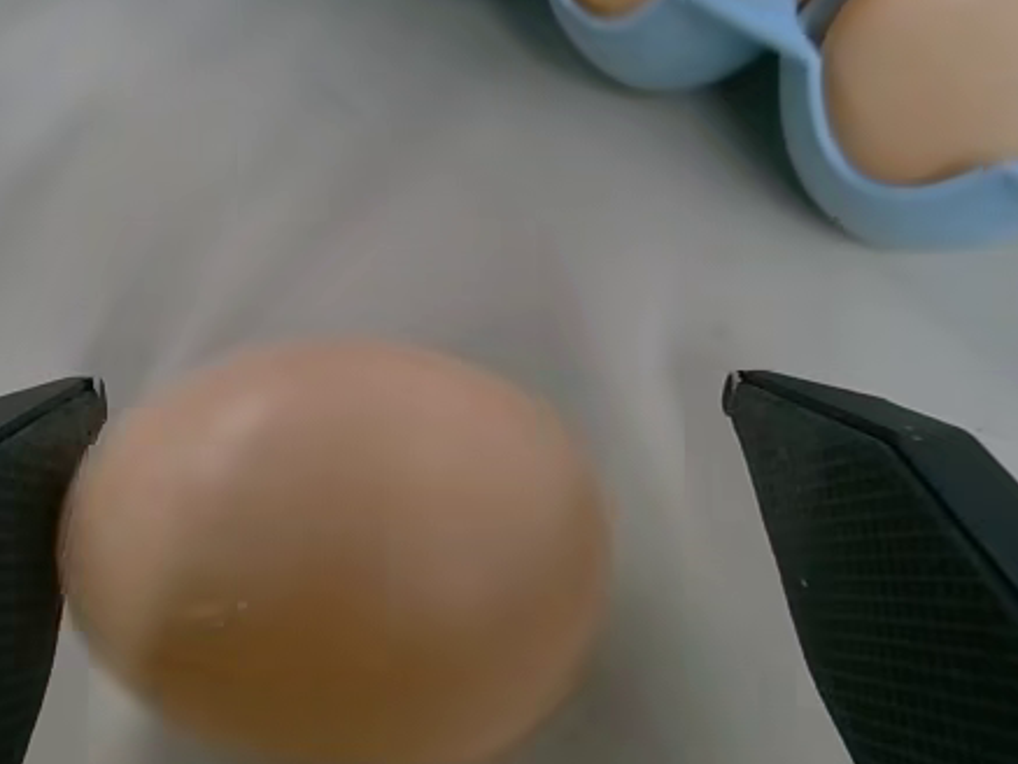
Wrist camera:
is the egg at (336,548) over 0.94 in wide
True or false?
true
